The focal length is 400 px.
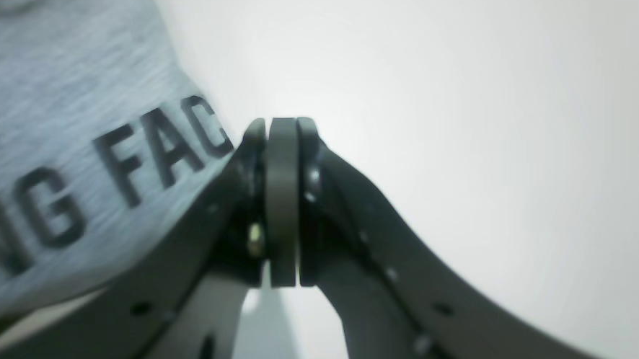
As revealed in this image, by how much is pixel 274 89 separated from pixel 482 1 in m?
0.15

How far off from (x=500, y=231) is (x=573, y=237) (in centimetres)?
4.8

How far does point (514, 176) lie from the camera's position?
239 mm

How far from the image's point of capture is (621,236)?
0.803 ft

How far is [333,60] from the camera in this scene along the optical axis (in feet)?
0.75

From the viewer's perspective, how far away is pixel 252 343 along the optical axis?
0.21m

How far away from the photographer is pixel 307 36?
22.8 cm

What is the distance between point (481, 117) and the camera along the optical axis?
24.0 centimetres

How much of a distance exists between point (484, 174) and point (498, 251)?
0.04 m

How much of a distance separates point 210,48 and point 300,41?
0.167 feet

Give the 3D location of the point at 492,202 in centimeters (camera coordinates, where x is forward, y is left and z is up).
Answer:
(23.5, -10.2, -1.3)

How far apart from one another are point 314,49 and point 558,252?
0.618 feet

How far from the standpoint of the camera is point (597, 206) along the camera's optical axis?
24.5 centimetres

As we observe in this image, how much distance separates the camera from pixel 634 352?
237mm

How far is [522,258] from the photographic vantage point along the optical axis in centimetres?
23.3

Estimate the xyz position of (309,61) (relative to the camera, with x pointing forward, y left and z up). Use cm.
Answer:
(22.7, 0.6, 6.8)

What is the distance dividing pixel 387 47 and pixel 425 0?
4.1 centimetres

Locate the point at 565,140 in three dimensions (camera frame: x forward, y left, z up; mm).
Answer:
(246, -153, 24)
